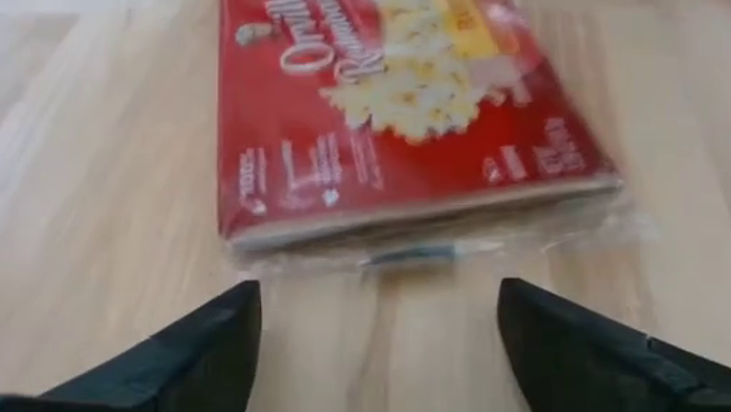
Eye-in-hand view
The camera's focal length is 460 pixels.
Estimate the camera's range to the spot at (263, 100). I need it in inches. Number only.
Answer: 5.6
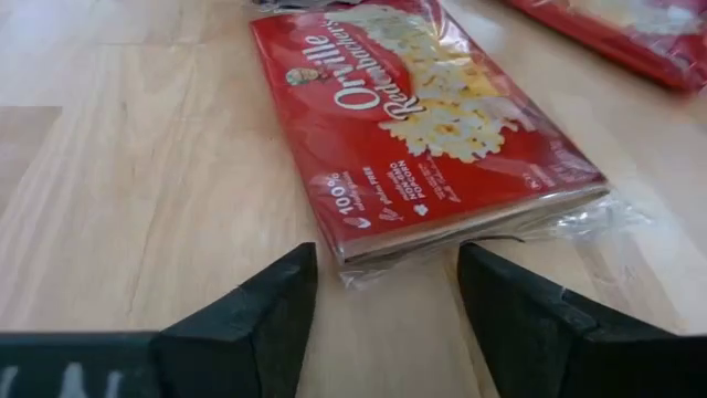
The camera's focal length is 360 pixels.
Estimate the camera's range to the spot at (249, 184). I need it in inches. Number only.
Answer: 4.4
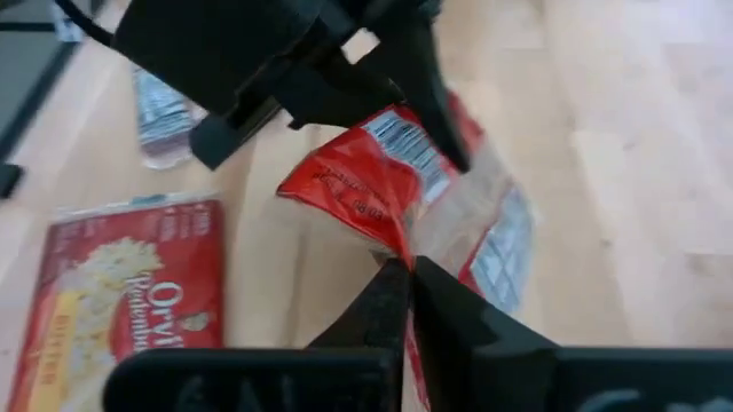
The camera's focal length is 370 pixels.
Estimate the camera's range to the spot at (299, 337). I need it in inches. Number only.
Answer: 8.0
